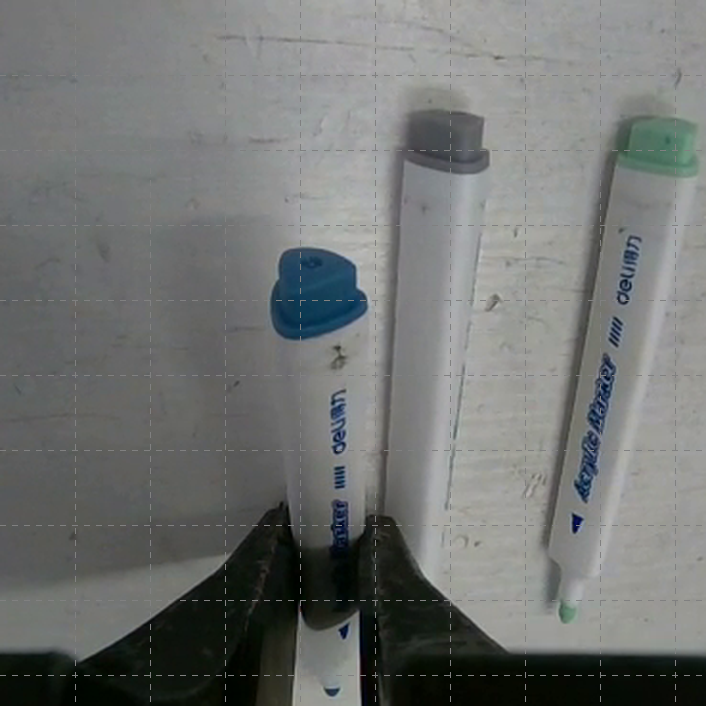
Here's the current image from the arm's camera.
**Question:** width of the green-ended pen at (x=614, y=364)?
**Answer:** 0.012 metres

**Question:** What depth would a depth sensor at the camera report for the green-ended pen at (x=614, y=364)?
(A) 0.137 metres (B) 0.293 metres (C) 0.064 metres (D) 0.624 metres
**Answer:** A

